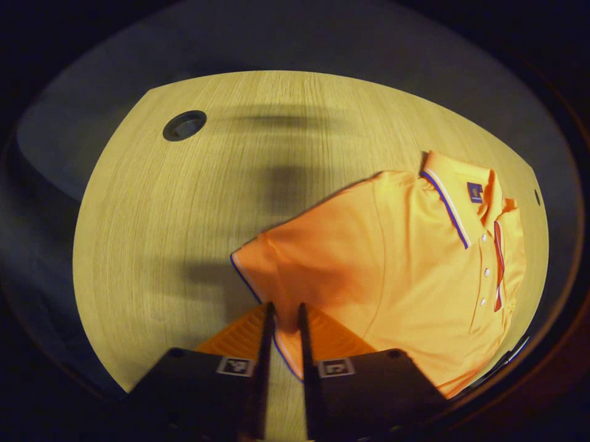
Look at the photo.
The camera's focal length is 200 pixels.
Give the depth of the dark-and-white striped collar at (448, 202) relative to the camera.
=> 7 inches
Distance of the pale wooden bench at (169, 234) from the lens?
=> 6 inches
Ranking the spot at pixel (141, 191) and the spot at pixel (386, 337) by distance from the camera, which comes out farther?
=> the spot at pixel (141, 191)
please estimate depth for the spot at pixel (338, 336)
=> 4 inches
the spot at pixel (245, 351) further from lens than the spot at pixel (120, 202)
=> no
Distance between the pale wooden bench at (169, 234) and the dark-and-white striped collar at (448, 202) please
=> 12 inches
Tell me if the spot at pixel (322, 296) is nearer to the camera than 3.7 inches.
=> no
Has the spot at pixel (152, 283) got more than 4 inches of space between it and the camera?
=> yes
